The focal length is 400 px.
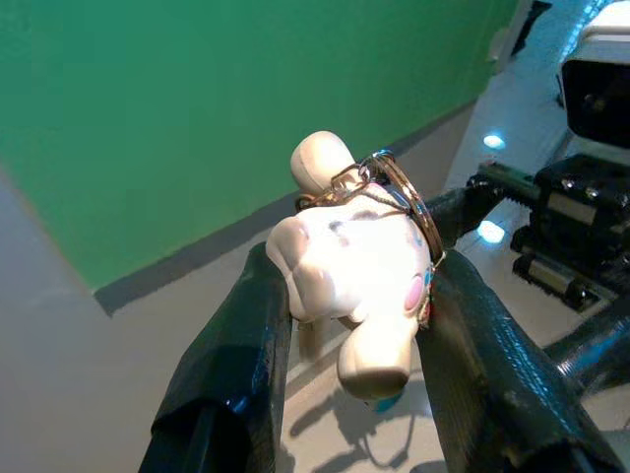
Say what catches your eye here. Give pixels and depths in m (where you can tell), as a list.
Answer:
- metal key ring (409,202)
- white figurine keychain (349,272): 0.081 m

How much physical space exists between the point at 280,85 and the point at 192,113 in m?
0.082

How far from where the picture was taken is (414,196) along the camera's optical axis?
93 mm

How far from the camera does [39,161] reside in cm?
25.2

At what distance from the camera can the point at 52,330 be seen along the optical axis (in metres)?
0.349

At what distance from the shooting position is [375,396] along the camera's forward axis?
7.8 cm

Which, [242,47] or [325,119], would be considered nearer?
[242,47]

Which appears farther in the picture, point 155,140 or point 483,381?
point 155,140

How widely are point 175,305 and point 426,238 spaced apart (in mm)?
396

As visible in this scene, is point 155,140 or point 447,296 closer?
point 447,296

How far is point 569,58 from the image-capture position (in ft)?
0.463

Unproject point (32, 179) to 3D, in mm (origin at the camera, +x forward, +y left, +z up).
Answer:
(256, 183, 38)

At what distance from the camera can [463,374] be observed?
68 millimetres

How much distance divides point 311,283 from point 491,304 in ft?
0.113

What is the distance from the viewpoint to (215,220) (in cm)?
38.3

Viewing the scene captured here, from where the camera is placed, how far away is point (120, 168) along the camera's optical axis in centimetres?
28.9

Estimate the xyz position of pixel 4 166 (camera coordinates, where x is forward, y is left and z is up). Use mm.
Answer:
(242, 190, 44)

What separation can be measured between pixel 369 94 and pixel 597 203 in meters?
0.324
